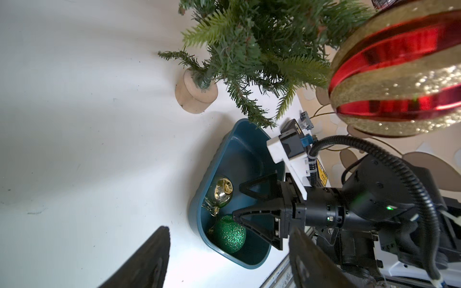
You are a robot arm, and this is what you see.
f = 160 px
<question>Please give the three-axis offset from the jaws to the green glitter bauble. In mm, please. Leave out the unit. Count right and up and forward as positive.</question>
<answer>(-3, -156, 110)</answer>
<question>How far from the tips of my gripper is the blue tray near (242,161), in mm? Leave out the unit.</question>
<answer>297</answer>
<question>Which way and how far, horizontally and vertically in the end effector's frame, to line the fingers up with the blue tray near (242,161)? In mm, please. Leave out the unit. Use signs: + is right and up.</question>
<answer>(30, -124)</answer>
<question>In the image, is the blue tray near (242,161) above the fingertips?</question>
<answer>yes</answer>
